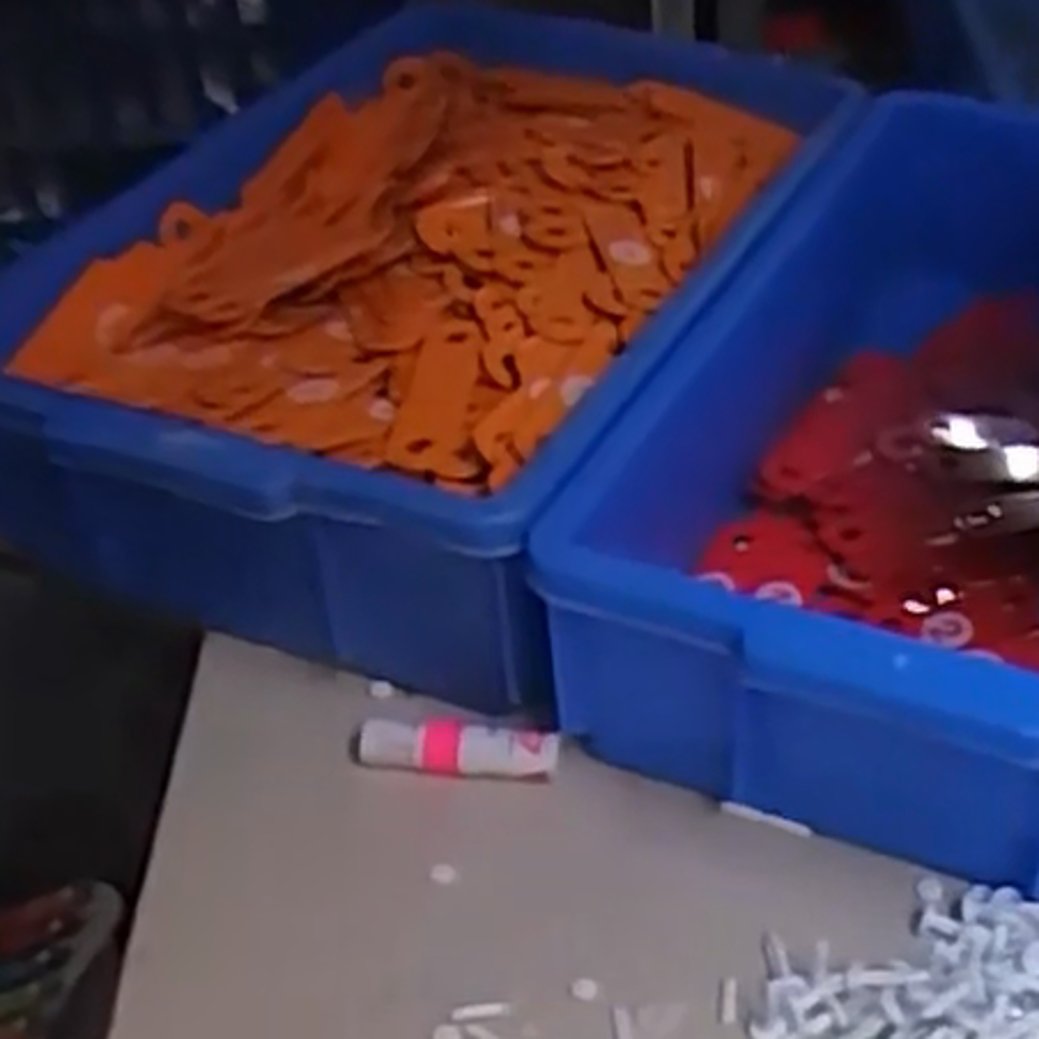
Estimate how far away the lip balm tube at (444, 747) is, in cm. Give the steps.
Opposite edges: (354, 737), (558, 758)
Real size ≈ 6.8 cm
Size in the image = √((558 − 354)² + (758 − 737)²) = 205 px
Focal length ≈ 1570 px
Distance from the camera = focal length × real size / size in the image = 1570 × 6.8 / 205 = 52.1 cm
